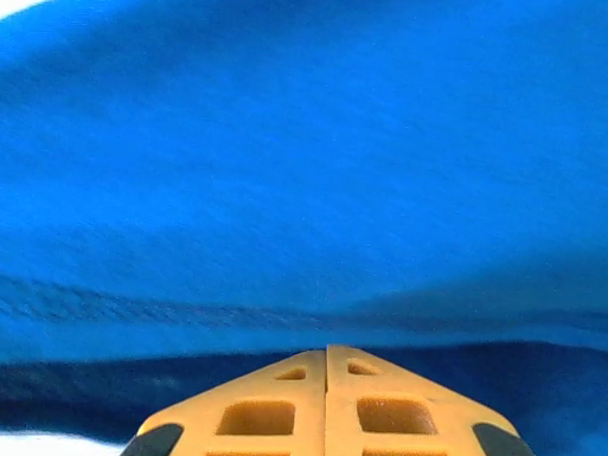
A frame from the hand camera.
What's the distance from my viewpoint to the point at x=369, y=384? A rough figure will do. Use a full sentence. Measured from the camera, the point at x=369, y=384 is 0.08 metres away.
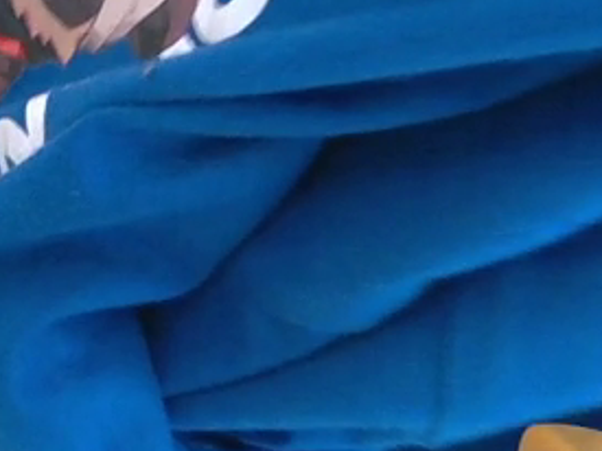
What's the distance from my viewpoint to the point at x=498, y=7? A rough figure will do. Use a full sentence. Measured from the camera, the point at x=498, y=7 is 0.11 metres away.
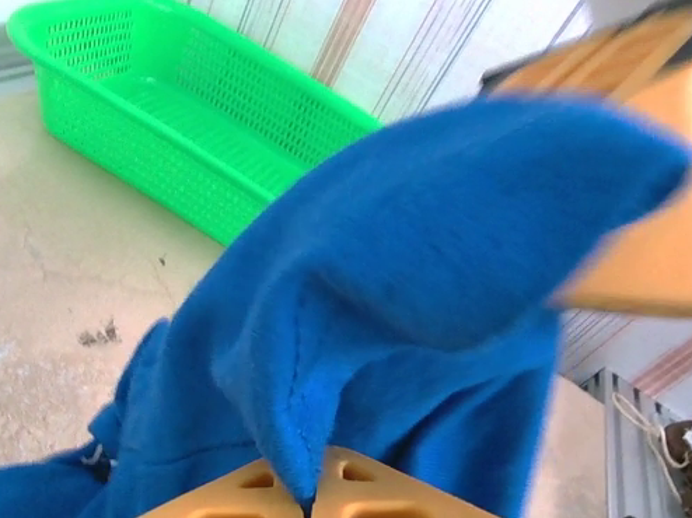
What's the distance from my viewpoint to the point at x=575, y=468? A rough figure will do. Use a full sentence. Measured from the camera, the point at x=575, y=468 is 0.52 metres away.
